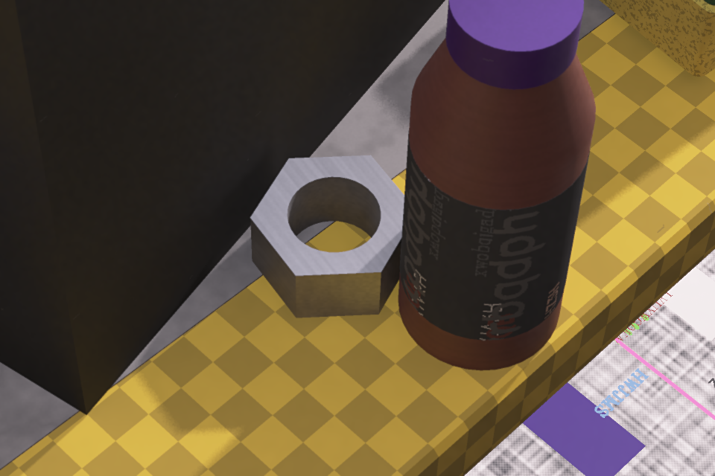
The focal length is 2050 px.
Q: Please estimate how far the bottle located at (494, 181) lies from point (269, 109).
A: 8.7 cm
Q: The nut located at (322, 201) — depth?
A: 56.0 cm
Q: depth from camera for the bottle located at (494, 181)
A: 47.4 cm
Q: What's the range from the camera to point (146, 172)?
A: 49.1 cm
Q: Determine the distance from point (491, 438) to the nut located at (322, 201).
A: 7.9 cm
